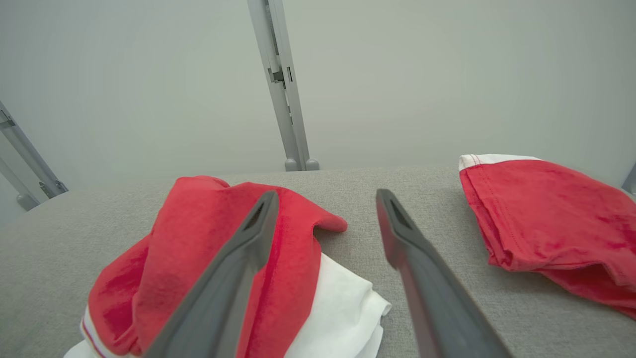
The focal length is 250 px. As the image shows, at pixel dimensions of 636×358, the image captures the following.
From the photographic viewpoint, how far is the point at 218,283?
0.07 meters

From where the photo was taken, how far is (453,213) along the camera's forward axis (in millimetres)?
286

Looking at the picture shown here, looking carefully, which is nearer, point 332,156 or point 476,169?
point 476,169

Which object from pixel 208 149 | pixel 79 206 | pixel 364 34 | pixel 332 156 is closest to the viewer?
pixel 79 206

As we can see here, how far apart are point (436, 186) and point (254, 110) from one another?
53.4cm

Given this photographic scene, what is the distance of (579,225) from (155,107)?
0.92 meters

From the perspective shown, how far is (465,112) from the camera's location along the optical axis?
597mm

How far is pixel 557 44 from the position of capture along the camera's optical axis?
495 millimetres

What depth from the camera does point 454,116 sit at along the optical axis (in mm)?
605

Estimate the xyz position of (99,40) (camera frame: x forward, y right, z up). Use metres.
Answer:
(0.641, -0.599, 0.377)

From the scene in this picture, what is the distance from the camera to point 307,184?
387 millimetres

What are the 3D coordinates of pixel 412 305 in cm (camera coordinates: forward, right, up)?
(7.0, 2.7, -3.6)

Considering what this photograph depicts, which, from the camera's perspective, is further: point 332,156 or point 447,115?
point 332,156

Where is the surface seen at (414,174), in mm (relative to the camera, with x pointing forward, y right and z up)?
(373, 145, 5)

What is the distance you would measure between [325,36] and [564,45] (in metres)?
0.51

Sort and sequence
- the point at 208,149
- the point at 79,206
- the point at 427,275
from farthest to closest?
1. the point at 208,149
2. the point at 79,206
3. the point at 427,275

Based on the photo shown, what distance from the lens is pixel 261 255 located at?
84 millimetres

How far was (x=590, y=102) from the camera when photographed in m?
0.54

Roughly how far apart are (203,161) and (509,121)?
0.88m

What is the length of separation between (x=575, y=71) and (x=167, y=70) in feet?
3.26

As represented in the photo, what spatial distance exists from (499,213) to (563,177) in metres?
0.09

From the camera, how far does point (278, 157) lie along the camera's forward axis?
76.4 cm
